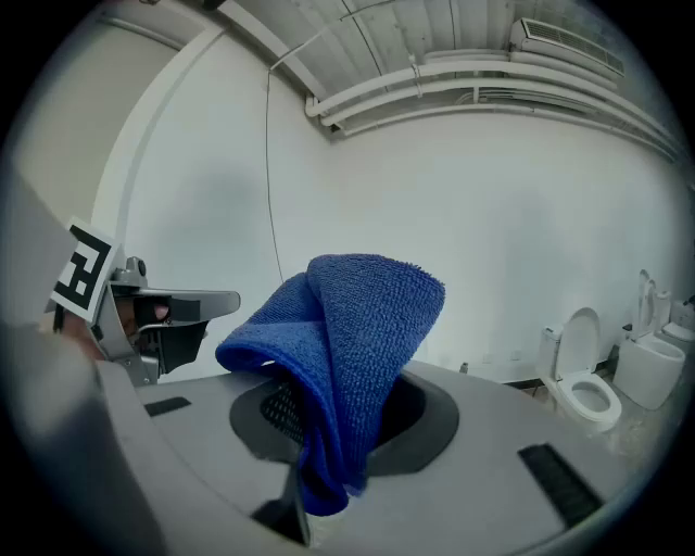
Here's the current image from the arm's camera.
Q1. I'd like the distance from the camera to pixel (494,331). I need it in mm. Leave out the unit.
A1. 1003

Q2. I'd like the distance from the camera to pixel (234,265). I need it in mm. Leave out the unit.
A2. 616

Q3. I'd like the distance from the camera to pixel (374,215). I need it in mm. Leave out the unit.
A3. 1342

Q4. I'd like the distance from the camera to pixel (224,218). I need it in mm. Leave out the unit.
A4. 571

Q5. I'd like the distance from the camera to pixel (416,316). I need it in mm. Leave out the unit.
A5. 70

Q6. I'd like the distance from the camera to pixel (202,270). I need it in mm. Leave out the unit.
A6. 493

